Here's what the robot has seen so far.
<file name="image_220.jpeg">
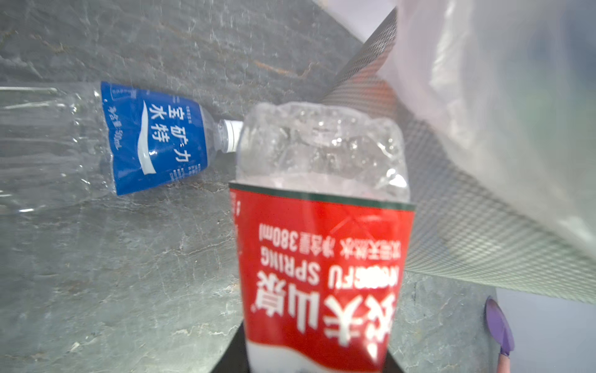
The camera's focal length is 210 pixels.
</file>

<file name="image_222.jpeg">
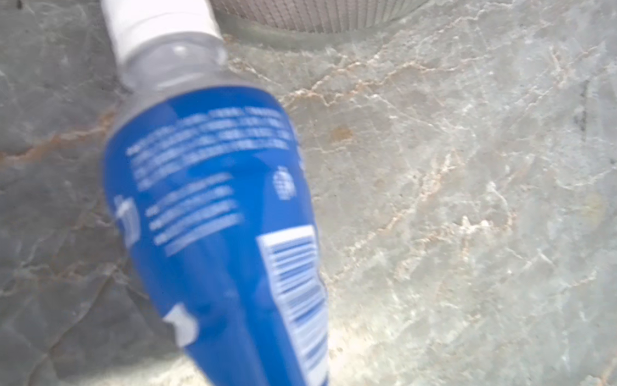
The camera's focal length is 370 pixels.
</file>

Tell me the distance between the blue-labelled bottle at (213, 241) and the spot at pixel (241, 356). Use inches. 0.9 inches
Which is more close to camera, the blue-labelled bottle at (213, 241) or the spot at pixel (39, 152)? The blue-labelled bottle at (213, 241)
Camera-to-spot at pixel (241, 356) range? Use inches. 2.8 inches
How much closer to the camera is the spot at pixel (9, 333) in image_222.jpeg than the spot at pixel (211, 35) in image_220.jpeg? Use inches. 5.9 inches
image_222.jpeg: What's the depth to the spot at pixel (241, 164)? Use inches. 3.1 inches
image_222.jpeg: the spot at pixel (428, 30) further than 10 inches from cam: No
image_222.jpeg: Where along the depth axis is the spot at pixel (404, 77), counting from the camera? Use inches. 7.3 inches
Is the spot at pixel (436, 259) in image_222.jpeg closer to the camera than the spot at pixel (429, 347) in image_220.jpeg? Yes
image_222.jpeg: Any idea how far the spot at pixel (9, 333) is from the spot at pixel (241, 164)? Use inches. 4.3 inches
